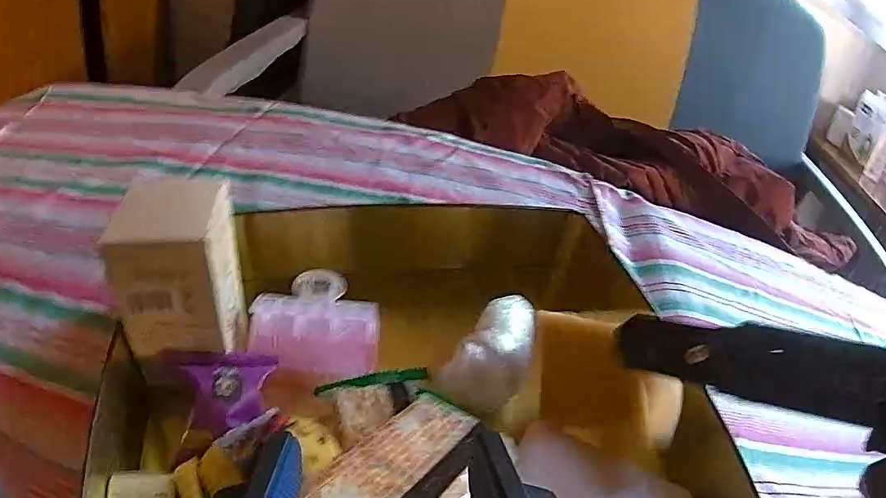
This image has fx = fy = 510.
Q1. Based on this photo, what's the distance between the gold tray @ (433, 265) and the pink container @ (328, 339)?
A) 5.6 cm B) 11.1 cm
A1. B

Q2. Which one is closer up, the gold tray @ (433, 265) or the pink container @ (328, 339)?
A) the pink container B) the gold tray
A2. A

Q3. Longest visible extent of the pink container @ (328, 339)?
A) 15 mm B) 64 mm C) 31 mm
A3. B

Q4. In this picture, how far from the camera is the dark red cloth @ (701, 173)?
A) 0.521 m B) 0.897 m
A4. A

